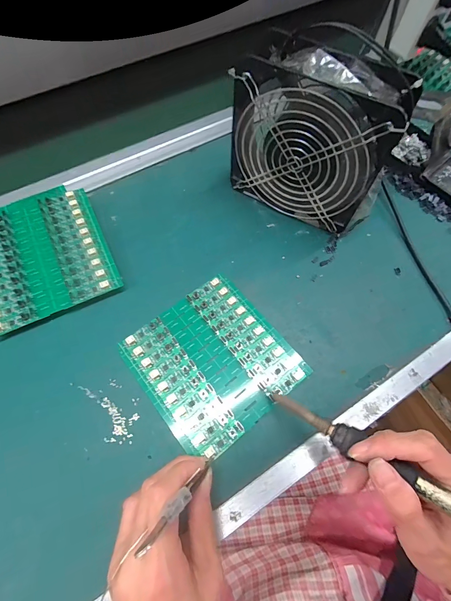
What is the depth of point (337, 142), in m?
0.280
